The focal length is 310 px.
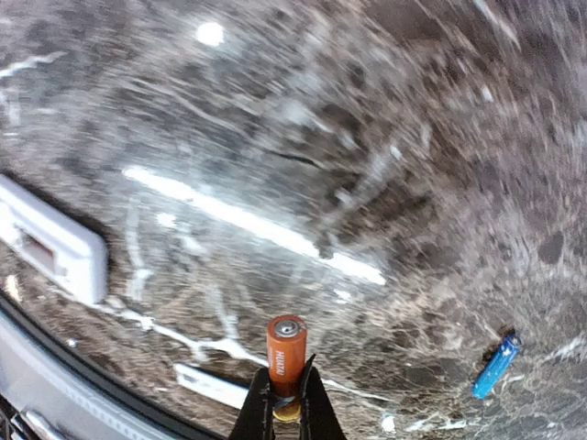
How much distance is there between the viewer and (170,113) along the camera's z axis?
12.9 centimetres

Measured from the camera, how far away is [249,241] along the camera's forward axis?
5.61 inches

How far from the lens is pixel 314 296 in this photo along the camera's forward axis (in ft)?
0.477

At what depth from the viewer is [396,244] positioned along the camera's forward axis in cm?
12.7

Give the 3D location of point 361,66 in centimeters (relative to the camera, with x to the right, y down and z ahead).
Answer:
(2.9, -5.8, 10.6)

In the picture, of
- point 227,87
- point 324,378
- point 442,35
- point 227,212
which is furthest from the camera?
point 324,378

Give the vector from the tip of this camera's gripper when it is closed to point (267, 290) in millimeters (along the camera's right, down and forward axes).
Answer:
(-9, -18, 56)

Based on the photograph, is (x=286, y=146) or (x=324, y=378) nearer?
(x=286, y=146)

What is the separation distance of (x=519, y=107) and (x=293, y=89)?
3.63 inches

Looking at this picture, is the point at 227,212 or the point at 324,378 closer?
the point at 227,212

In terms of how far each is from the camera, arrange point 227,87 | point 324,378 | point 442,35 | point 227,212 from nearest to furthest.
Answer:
point 442,35, point 227,87, point 227,212, point 324,378

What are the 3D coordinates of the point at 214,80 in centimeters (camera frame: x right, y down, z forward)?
(-2.9, -5.8, 11.9)

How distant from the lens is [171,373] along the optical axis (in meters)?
0.197

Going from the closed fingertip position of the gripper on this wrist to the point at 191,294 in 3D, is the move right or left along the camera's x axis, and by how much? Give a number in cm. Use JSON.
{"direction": "left", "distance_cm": 5.1}

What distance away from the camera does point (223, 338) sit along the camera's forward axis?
0.169m

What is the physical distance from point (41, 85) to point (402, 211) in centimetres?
21.1

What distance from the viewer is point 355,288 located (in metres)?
0.139

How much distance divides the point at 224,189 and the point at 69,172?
10.4cm

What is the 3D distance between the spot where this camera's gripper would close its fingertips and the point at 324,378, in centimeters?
8.4

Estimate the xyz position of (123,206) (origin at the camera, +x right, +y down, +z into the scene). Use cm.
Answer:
(-8.6, -0.8, 15.3)

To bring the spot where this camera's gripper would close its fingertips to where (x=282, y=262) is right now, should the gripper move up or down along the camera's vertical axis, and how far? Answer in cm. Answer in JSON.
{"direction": "up", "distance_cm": 3.3}

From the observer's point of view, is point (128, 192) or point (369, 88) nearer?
point (369, 88)

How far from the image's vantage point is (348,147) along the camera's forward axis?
11.8cm

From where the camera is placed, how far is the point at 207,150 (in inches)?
5.16

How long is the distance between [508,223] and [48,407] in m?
0.592

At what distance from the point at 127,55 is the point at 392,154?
128mm

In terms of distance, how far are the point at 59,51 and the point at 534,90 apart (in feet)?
0.772
